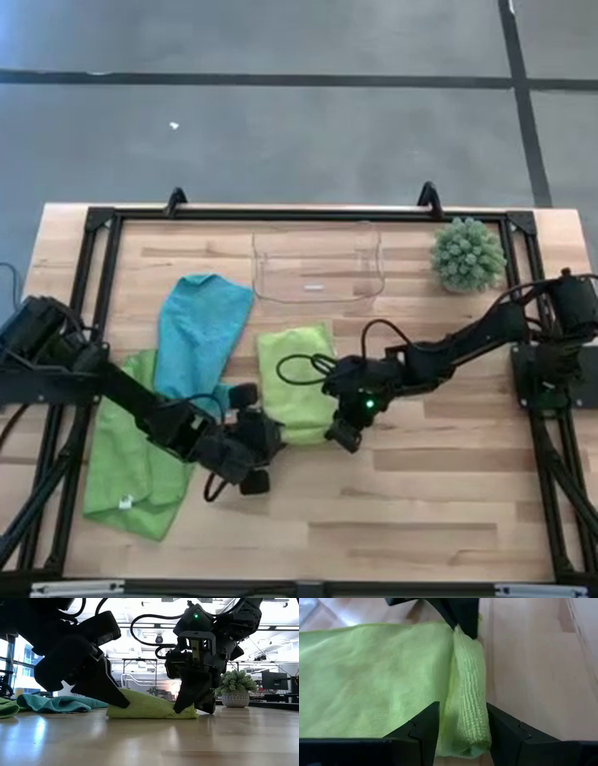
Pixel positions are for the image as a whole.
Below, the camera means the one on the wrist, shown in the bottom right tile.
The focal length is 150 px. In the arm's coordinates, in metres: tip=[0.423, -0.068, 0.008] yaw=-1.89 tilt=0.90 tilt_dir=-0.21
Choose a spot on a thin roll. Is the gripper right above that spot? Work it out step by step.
Thin roll: pixel (468, 710)
Where the gripper would land: (463, 709)
Gap right in the image ≈ 0.003 m
Gap up in the image ≈ -0.004 m
Image right, in the arm's axes = (cos(yaw), sin(yaw)) = (cos(-1.89), sin(-1.89)) = (-0.314, -0.949)
Image up, in the arm's axes = (-sin(yaw), cos(yaw)) = (0.949, -0.314)
Move = gap right × image right + gap up × image up = 0.003 × (-0.314, -0.949) + (-0.004) × (0.949, -0.314) = (-0.005, -0.002) m
Target = tip + move = (0.423, -0.068) + (-0.005, -0.002) = (0.418, -0.070) m
Length of the move = √((-0.005)² + (-0.002)²) = 0.005 m
Lined up (within 0.02 m)? 0.005 < 0.02, so yes
